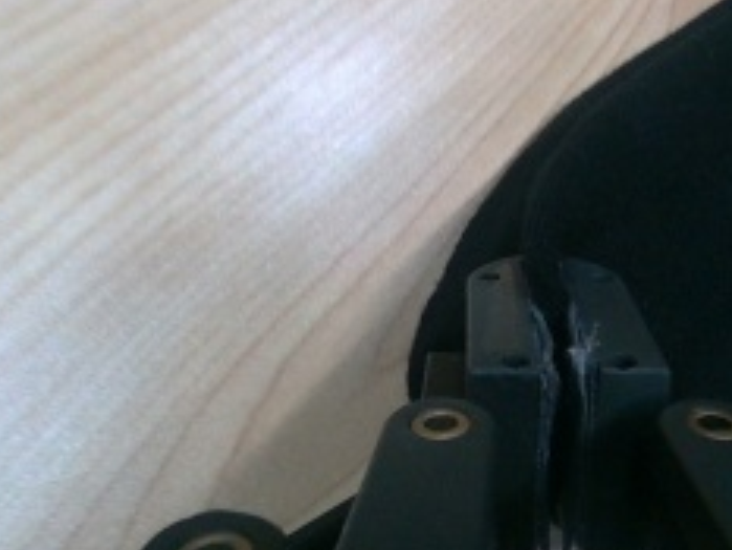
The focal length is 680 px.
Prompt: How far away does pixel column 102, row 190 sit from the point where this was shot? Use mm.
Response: Approximately 128 mm.

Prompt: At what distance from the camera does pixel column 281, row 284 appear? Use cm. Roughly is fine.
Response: Close to 12 cm.

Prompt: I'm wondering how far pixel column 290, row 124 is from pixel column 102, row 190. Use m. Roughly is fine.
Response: roughly 0.04 m

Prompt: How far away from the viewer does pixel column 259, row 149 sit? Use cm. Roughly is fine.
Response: The camera is 13 cm from pixel column 259, row 149.

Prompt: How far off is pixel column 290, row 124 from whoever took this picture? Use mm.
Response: The camera is 137 mm from pixel column 290, row 124.

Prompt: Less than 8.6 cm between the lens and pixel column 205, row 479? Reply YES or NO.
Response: NO

